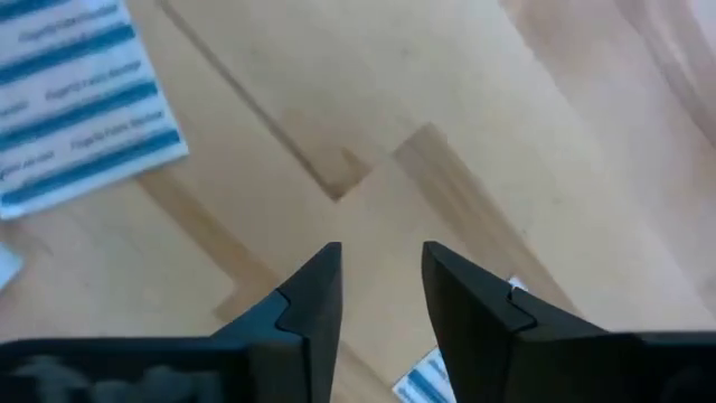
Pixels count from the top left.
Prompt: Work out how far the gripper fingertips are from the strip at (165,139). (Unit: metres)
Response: Around 0.082 m, I'd say.

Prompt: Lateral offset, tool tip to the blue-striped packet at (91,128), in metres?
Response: Just about 0.094 m to the left.

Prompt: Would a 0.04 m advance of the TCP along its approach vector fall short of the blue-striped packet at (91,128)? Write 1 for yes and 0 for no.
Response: 0

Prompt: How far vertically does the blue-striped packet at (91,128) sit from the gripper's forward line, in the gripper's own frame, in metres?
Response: 0.037 m up.

